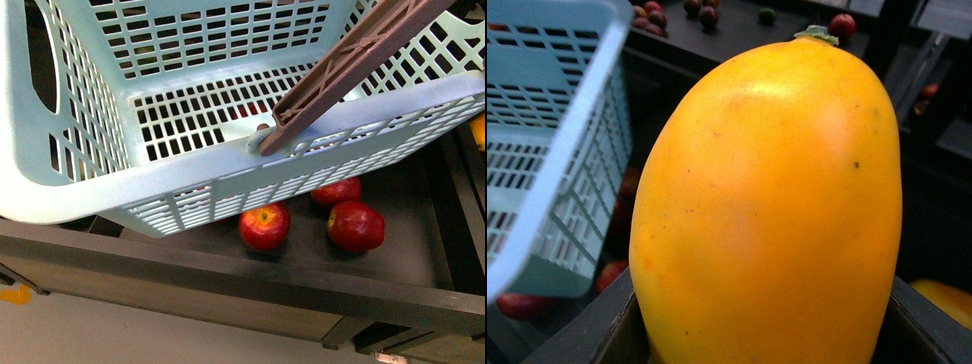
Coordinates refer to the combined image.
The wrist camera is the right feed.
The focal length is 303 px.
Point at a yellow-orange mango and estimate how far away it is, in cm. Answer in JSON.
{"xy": [767, 204], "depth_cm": 5.9}
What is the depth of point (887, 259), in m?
0.064
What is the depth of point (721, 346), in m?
0.061
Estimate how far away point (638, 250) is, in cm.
7.0
